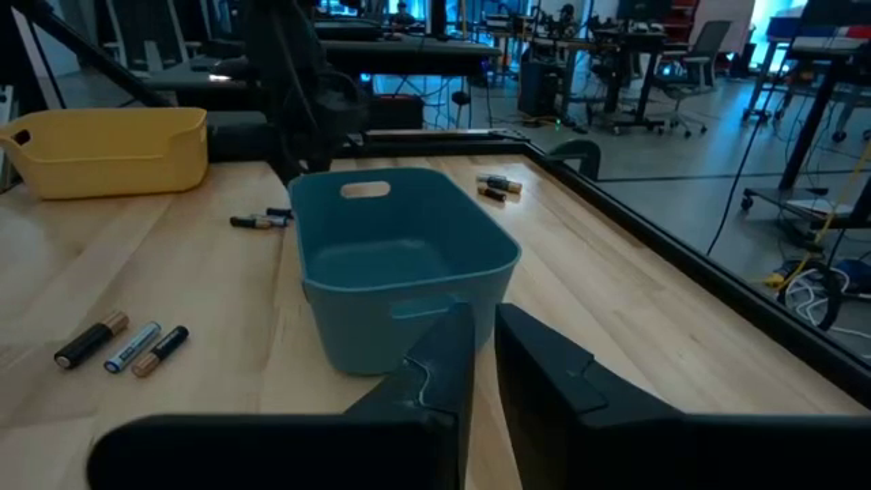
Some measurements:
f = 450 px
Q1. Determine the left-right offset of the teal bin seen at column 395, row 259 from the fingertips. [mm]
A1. 54 mm left

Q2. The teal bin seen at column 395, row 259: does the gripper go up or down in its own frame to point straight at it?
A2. Down

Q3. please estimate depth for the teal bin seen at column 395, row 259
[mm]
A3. Approx. 429 mm

